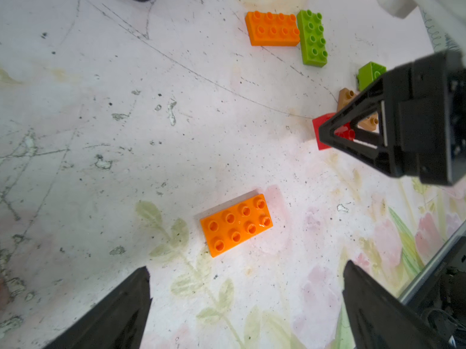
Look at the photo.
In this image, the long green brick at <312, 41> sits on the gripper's right.
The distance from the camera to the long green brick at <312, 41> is 24.4 cm.
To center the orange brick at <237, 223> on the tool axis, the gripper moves 1.0 cm left and 3.8 cm down.
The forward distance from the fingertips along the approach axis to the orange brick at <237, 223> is 7.7 cm.
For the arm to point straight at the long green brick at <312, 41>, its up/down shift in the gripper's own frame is 10.3 cm up.
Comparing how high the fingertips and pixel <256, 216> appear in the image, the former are lower.
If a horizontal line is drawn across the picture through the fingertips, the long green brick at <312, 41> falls above it.
